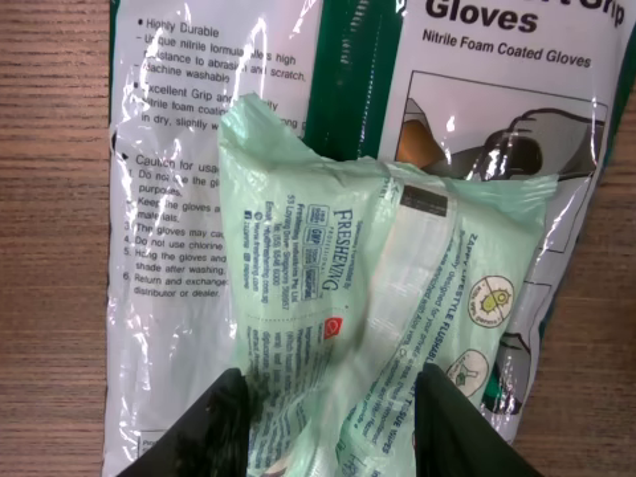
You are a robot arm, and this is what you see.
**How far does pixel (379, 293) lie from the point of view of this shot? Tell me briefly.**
Pixel (379, 293) sits 3.7in from the camera.

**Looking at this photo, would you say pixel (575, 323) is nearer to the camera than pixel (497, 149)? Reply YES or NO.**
NO.

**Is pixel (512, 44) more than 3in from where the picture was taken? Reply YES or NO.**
YES.

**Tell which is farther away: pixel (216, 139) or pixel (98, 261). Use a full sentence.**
Of pixel (216, 139) and pixel (98, 261), the one farther from the camera is pixel (98, 261).

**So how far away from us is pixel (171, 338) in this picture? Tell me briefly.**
The depth at pixel (171, 338) is 4.8in.

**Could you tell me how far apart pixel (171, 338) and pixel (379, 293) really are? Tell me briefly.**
The 3D distance between pixel (171, 338) and pixel (379, 293) comes to 2.4in.

